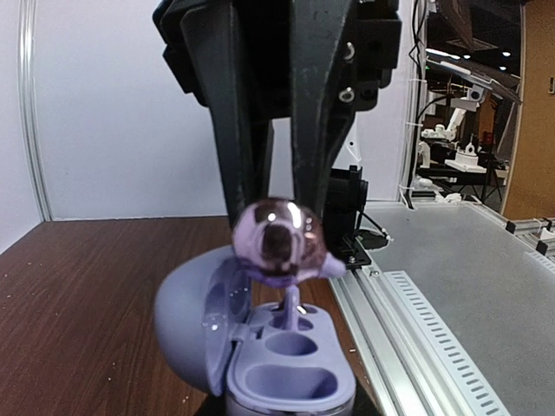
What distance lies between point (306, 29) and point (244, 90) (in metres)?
0.026

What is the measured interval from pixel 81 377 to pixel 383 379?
0.327m

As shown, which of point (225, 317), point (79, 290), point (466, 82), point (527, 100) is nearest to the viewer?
point (225, 317)

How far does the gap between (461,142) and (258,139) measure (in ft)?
4.418

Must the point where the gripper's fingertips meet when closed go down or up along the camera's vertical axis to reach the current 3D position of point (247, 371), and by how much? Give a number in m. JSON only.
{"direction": "up", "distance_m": 0.021}

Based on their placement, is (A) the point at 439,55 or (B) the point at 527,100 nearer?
(A) the point at 439,55

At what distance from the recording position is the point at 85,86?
22.07 inches

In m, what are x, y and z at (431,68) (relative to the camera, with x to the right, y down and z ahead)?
(0.365, -0.369, 0.601)

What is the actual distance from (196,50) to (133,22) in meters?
0.688

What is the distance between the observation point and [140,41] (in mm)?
542

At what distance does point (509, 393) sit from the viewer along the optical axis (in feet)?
0.691

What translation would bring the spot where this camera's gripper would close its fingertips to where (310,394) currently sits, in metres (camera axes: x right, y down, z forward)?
(0.004, -0.014, -0.037)

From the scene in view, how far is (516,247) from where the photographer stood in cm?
50.8

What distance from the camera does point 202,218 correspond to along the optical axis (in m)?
0.648

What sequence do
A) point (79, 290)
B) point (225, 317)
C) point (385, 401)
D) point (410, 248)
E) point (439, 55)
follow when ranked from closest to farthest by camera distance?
point (225, 317) → point (385, 401) → point (79, 290) → point (410, 248) → point (439, 55)

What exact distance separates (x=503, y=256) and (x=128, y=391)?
0.660 m

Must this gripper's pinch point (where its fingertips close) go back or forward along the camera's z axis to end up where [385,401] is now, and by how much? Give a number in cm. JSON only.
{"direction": "forward", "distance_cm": 14.2}

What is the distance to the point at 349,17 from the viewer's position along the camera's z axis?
0.072 metres

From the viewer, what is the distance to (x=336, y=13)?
0.233ft

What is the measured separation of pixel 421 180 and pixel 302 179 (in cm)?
100.7

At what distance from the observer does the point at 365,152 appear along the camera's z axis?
0.710m

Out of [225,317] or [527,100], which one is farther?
[527,100]

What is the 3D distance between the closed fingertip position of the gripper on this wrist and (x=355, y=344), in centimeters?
25.6

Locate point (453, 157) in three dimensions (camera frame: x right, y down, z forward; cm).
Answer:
(79.1, -27.9, 119.2)

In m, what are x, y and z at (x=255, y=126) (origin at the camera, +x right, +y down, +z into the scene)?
(-0.012, -0.036, 0.113)

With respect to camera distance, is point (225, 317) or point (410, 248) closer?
point (225, 317)

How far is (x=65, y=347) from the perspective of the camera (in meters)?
0.266
